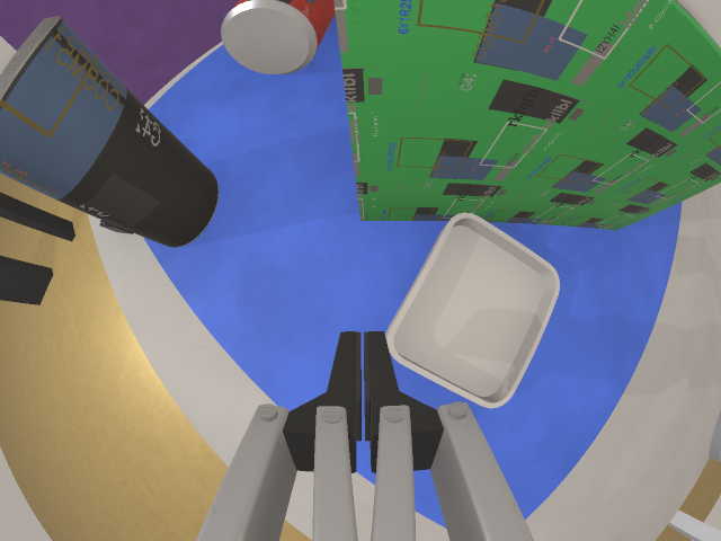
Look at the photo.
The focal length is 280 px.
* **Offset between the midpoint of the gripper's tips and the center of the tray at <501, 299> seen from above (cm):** 5.7 centimetres
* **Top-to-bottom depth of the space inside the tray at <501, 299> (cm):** 1.1 centimetres
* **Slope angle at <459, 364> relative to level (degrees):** 0°
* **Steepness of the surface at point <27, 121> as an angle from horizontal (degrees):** 90°
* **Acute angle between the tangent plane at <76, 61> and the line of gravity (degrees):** 0°
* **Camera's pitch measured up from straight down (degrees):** 10°
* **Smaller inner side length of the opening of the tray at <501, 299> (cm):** 6.3 centimetres
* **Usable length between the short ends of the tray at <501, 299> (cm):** 7.1 centimetres
